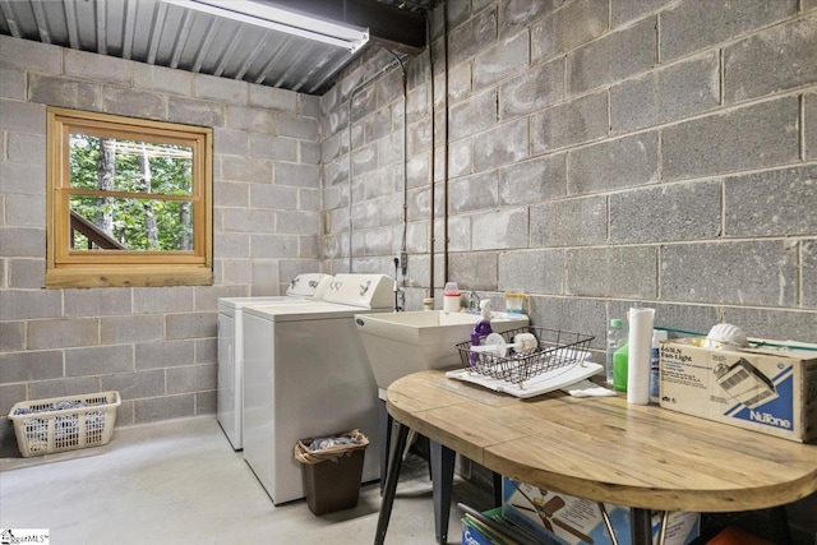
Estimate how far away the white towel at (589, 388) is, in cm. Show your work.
Endpoints: (562, 390), (610, 389)
True size ~ 14.4 cm
Size in the image = sqrt((610 - 562)**2 + (390 - 389)**2) = 48 px
Focal length ~ 470 px
Depth = focal length * true size / size in the image = 470 * 14.4 / 48 = 141.0 cm
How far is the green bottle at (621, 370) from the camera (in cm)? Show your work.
Endpoints: (621, 345), (620, 392)
True size ~ 14.0 cm
Size in the image = sqrt((621 - 620)**2 + (392 - 345)**2) = 47 px
Depth = focal length * true size / size in the image = 470 * 14.0 / 47 = 140.0 cm
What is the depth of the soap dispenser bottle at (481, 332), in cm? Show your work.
Endpoints: (490, 300), (471, 365)
True size ~ 25.2 cm
Size in the image = sqrt((490 - 471)**2 + (365 - 300)**2) = 68 px
Depth = focal length * true size / size in the image = 470 * 25.2 / 68 = 174.2 cm
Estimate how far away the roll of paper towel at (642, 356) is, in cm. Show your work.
Endpoints: (641, 307), (639, 405)
True size ~ 26.6 cm
Size in the image = sqrt((641 - 639)**2 + (405 - 307)**2) = 98 px
Depth = focal length * true size / size in the image = 470 * 26.6 / 98 = 127.6 cm
